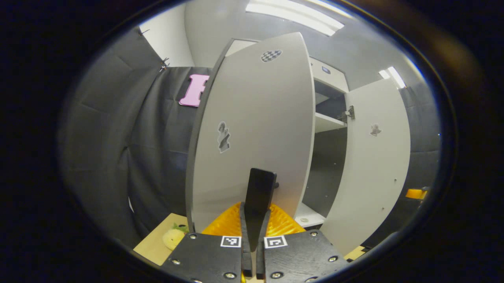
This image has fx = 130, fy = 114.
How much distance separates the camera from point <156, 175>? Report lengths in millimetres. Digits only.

553

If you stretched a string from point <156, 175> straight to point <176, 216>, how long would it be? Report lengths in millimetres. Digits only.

287

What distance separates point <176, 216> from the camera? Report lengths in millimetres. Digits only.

485

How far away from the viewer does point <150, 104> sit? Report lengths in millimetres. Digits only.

605

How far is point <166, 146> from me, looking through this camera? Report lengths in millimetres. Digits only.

606

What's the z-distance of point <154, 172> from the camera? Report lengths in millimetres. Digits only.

553

